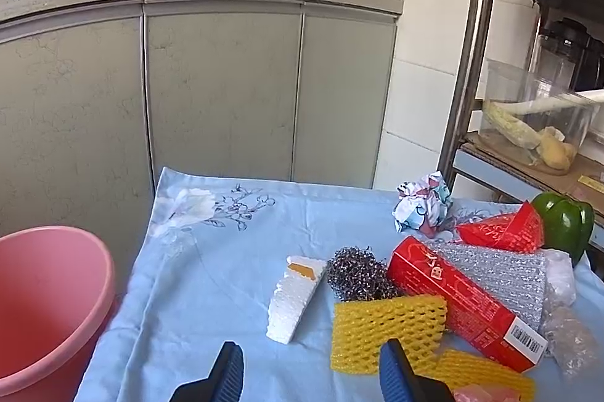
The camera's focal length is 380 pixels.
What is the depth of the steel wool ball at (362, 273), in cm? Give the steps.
Physical size ~ 4.5 cm
Edge pixels: (326, 275), (387, 273)
Size in the image = sqrt((387 - 326)**2 + (275 - 273)**2) = 61 px
Distance = focal length * physical size / size in the image = 380 * 4.5 / 61 = 28.0 cm
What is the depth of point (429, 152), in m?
1.10
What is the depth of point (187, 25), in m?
0.62
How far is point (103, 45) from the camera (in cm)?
53.7
